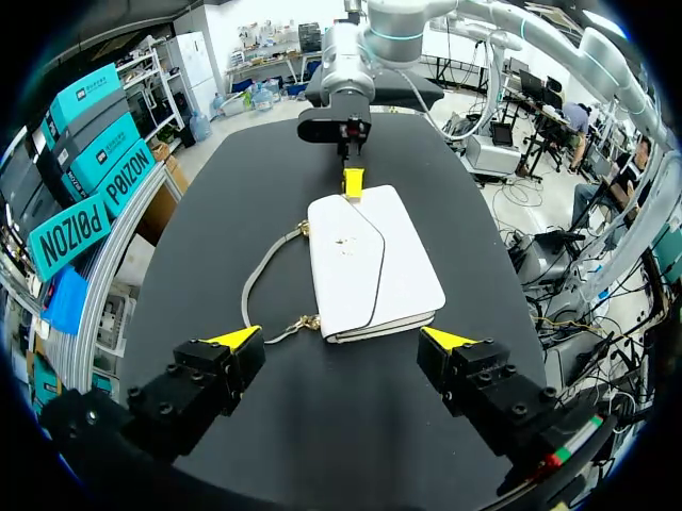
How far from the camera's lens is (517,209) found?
1.379 m

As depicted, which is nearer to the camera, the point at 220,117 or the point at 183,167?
the point at 183,167

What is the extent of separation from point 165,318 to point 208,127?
3.503 meters

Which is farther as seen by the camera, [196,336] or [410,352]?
[196,336]

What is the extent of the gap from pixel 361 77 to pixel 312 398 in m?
0.481

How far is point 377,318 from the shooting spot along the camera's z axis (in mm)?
215

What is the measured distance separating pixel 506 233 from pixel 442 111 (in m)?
2.167

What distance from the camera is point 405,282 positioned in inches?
9.19

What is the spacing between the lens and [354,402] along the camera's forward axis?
0.706ft

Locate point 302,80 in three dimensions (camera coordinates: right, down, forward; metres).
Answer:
(-0.713, -3.226, 3.236)

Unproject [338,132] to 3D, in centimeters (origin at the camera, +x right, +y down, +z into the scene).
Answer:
(-0.3, -18.9, 31.6)

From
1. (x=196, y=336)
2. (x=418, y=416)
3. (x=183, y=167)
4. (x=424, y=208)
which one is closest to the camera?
(x=418, y=416)

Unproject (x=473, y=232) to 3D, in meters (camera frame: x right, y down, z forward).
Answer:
(0.226, -0.036, 0.334)

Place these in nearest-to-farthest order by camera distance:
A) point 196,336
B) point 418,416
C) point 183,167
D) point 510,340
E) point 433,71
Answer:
point 418,416, point 510,340, point 196,336, point 183,167, point 433,71

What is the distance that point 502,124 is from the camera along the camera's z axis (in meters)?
1.323

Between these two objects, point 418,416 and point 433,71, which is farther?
point 433,71

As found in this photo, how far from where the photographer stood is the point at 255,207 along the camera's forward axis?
0.411m

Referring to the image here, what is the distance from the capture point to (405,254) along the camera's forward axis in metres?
0.254

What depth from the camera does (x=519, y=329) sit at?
233mm

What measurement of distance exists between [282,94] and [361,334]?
437.9 cm

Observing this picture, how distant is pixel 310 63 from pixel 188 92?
2.203m

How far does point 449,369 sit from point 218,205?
1.606 feet

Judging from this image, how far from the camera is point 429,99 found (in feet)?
2.855
